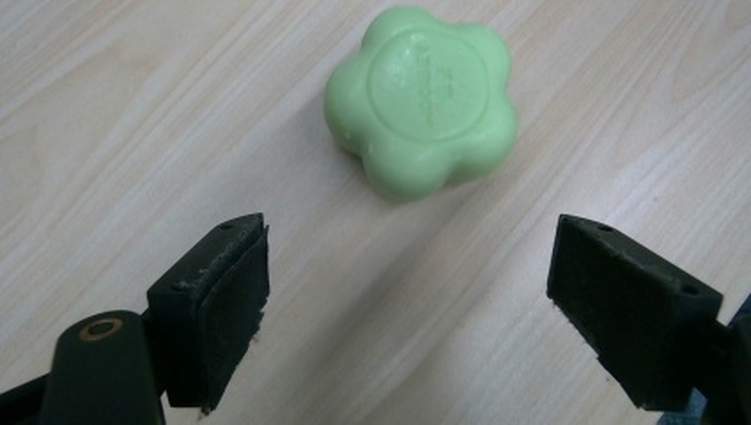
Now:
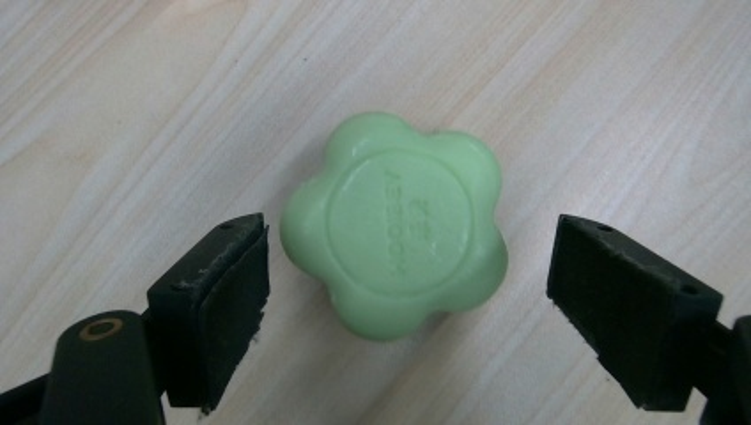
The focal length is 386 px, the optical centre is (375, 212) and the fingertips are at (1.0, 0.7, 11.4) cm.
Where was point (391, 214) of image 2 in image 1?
[421, 78]
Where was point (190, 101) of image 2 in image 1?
[243, 20]
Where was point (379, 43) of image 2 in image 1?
out of view
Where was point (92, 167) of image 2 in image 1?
[154, 72]
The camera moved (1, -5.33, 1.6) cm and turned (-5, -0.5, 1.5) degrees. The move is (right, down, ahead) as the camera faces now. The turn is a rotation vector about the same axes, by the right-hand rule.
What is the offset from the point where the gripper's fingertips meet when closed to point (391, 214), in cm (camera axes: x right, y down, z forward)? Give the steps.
Same point in image 1: (421, 78)
Lens distortion: small
Without the rotation = (421, 78) rotated by (5, 0.5, -1.5) degrees = (422, 38)
Disparity in y = 38 - 214 = -176 px
Pixels from centre = 38 - 212 = -174 px
Depth = (focal length · move down - pixels from centre · move ahead) / disparity = (386 · (-5.33) - (-174) · 1.6) / (-176) = (-2057.38 - (-278.4)) / (-176) = -1778.98 / (-176) = 10.1 cm
Right of the camera = (x - centre x) · depth / focal length = (391 - 375) · 10.1 / 386 = 0.4 cm
Down from the camera = (y - centre y) · depth / focal length = (214 - 212) · 10.1 / 386 = 0.1 cm
From the fingertips = (right, down, depth) - fingertips = (0.4, 0.1, 10.1) - (1.0, 0.7, 11.4) = (-0.6, -0.6, -1.3) cm
Would the fingertips close on that exact spot? maybe
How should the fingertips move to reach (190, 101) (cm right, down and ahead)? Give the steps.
Same point in image 1: (243, 20)
Lens distortion: small
Without the rotation = (243, 20) rotated by (5, 0.5, -1.5) degrees = (235, -20)
Disparity in y = -20 - 101 = -121 px
Pixels from centre = -20 - 212 = -232 px
Depth = (focal length · move down - pixels from centre · move ahead) / disparity = (386 · (-5.33) - (-232) · 1.6) / (-121) = (-2057.38 - (-371.2)) / (-121) = -1686.18 / (-121) = 13.9 cm
Right of the camera = (x - centre x) · depth / focal length = (190 - 375) · 13.9 / 386 = -6.7 cm
Down from the camera = (y - centre y) · depth / focal length = (101 - 212) · 13.9 / 386 = -4.0 cm
From the fingertips = (right, down, depth) - fingertips = (-6.7, -4.0, 13.9) - (1.0, 0.7, 11.4) = (-7.7, -4.7, 2.5) cm
Would the fingertips close on that exact spot? no
